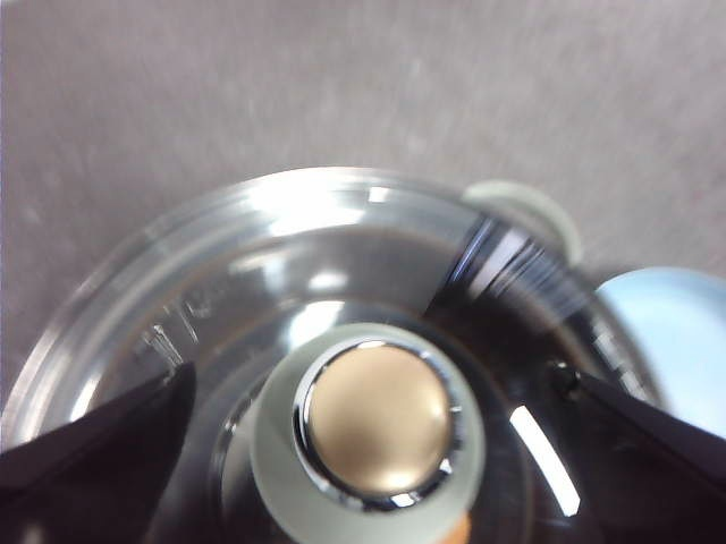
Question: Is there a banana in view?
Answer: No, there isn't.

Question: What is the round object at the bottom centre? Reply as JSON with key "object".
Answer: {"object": "knob"}

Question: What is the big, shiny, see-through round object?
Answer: It is a glass lid.

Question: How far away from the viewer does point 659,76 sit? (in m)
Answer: 0.508 m

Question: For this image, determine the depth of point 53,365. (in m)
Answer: 0.184 m

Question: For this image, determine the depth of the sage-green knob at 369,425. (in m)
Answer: 0.139 m

